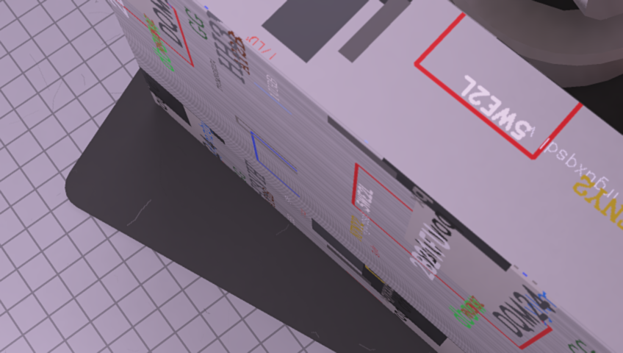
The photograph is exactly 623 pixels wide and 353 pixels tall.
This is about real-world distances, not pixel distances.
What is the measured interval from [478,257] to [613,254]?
40 mm

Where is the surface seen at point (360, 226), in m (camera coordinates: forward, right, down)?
(0.359, 0.019, 0.020)

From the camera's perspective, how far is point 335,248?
431 mm

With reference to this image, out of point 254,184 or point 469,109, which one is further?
point 254,184

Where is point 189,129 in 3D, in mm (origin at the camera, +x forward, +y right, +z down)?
(472, -64, -24)

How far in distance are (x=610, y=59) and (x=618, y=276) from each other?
0.22 metres

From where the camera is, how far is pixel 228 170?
47.2cm

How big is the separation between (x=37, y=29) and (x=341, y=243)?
0.718 ft

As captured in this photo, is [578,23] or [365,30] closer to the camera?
[365,30]

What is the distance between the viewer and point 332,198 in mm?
359

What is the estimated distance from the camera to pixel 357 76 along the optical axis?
0.926 feet

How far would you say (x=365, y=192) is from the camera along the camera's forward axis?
1.035ft

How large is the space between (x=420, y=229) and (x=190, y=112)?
172 millimetres

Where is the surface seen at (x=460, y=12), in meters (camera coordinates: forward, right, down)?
(0.289, 0.048, -0.053)

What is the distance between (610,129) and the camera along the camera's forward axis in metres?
0.28

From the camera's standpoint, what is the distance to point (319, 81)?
282mm

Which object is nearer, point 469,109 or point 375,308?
point 469,109

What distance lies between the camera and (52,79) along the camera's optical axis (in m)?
0.49

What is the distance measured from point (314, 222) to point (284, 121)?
10.6cm

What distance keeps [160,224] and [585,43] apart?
0.768 feet

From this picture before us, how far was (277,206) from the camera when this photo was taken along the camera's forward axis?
0.46 meters
